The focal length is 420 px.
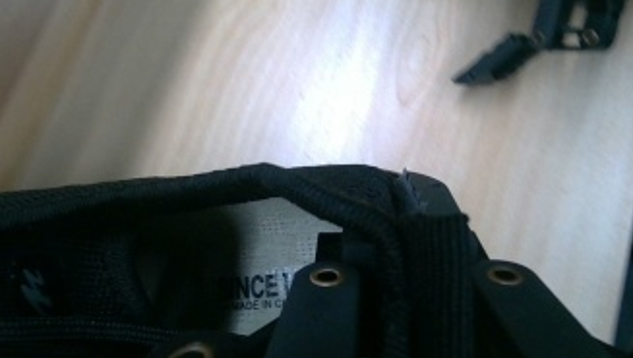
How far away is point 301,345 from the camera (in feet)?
0.19

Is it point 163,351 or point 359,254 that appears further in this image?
point 359,254

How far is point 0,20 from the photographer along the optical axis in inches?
11.65

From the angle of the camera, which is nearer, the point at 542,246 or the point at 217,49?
the point at 542,246

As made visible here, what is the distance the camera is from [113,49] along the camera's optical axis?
0.28 meters

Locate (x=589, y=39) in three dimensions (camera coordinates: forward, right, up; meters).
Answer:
(0.181, 0.124, 0.063)

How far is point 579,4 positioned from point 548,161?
0.257 feet

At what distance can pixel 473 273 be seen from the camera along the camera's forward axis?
73 millimetres

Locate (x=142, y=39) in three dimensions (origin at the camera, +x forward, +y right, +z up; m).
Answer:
(0.276, -0.110, 0.088)

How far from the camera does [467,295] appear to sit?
0.233ft

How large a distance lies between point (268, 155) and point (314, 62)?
6.3 cm

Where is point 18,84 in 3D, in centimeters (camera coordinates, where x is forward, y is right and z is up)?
(28.3, -18.9, 6.0)

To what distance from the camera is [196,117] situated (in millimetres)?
258

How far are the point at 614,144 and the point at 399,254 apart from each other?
0.655ft

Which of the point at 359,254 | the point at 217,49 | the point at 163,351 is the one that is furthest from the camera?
the point at 217,49

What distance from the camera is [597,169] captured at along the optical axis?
212mm

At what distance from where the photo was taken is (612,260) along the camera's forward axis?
20.2 centimetres

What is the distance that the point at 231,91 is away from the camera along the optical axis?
25.8cm

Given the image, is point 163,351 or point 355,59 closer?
point 163,351

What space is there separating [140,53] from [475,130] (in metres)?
0.21

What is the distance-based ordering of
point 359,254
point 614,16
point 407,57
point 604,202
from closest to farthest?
point 359,254, point 614,16, point 604,202, point 407,57

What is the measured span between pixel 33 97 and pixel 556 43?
0.30 meters

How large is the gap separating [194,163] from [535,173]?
0.19 metres
